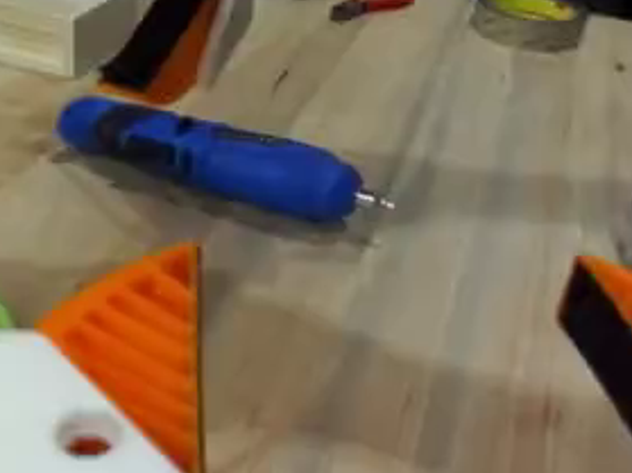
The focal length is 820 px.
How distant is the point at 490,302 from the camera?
0.481m

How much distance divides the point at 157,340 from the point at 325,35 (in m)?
0.677

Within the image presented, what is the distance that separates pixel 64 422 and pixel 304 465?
0.805 feet

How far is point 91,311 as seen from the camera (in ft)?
0.526

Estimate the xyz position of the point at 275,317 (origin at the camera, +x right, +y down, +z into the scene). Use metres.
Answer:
(-0.022, 0.043, 0.441)

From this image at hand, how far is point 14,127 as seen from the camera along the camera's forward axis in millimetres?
571

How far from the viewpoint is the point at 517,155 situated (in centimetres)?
63.6

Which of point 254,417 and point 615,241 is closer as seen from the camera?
point 254,417

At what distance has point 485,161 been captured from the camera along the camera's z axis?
62.3 cm

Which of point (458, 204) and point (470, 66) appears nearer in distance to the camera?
point (458, 204)

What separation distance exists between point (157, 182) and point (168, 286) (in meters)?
0.379

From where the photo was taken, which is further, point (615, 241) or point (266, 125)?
point (266, 125)

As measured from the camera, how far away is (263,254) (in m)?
0.486

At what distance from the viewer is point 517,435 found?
0.398 metres

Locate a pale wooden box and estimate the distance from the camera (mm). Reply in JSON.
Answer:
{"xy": [5, 7], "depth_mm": 648}

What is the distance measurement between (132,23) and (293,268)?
1.163ft

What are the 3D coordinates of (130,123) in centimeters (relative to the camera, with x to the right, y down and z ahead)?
(-12.1, -7.4, 52.6)

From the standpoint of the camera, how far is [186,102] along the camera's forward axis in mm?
638
